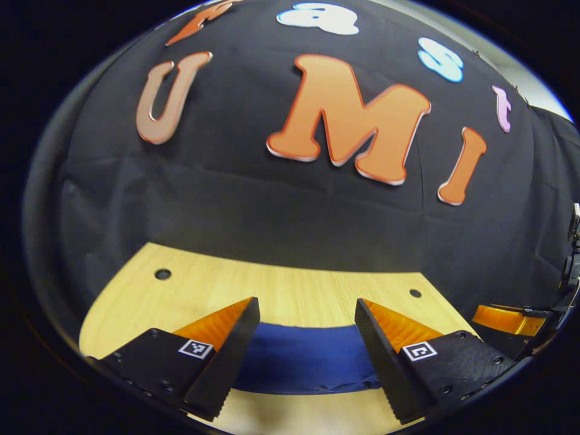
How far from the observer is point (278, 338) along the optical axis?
37.2 centimetres

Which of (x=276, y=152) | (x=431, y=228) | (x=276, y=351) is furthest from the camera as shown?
(x=431, y=228)

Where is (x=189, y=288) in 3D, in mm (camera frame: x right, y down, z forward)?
(-303, 234, 483)

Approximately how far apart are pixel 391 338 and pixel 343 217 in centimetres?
48.2

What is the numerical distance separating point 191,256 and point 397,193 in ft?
2.34

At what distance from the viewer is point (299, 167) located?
1.522 ft

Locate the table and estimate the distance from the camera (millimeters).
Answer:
[297, 290], 571 millimeters

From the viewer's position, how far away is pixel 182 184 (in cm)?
50.0

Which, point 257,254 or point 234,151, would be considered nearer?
point 234,151

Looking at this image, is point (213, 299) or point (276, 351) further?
point (213, 299)

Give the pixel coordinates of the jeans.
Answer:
(302, 357)

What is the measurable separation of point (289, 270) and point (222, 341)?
59.1 cm

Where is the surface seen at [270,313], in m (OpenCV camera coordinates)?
(-0.059, 0.295, 0.464)

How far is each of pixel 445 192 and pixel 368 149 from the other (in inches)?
12.62

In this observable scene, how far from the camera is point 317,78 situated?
0.33 meters

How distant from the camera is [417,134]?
1.253 feet

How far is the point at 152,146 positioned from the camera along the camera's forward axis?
440mm

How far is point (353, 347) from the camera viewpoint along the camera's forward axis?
34.0cm

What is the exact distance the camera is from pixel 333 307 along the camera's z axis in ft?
1.69
